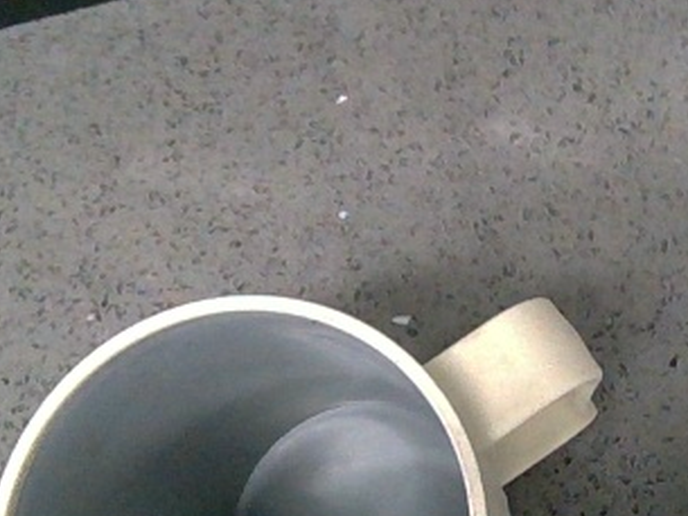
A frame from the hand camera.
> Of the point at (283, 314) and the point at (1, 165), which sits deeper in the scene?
the point at (1, 165)
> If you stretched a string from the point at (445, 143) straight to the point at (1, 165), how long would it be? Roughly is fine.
138 millimeters
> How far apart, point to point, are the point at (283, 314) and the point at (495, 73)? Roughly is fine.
137 millimeters
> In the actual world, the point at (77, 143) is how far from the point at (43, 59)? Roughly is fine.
33 millimeters
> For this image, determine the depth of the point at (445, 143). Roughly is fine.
258 millimeters
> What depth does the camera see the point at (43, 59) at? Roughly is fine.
302 millimeters
